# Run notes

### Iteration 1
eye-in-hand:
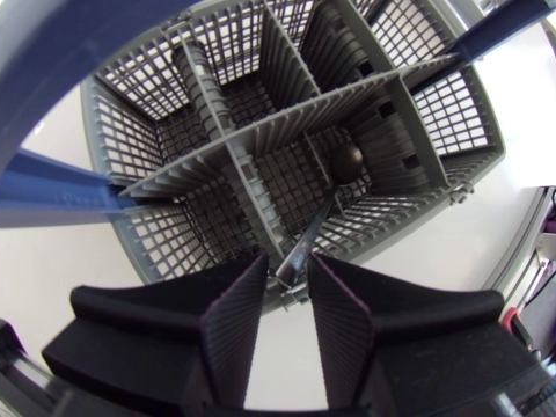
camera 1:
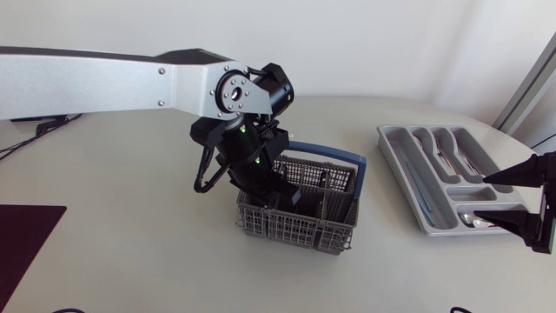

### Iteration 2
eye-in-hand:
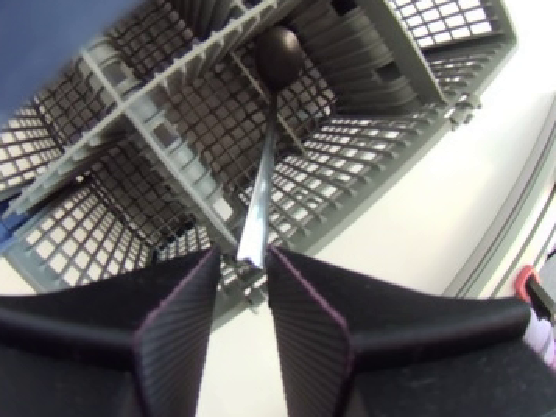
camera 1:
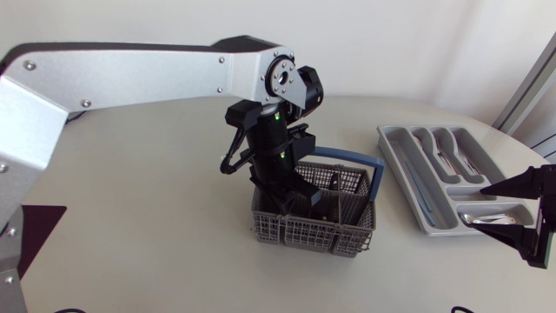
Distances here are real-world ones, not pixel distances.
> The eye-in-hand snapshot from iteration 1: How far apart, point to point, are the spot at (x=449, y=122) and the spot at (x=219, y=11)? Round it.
around 18 cm
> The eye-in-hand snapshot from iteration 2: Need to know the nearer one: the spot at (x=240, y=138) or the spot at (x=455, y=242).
the spot at (x=240, y=138)
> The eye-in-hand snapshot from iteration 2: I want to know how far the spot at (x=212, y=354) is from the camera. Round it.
around 26 cm
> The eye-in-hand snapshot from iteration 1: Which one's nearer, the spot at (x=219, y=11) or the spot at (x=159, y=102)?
the spot at (x=219, y=11)
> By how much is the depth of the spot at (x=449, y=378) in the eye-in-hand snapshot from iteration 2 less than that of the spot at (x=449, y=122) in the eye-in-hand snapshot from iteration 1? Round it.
12 cm
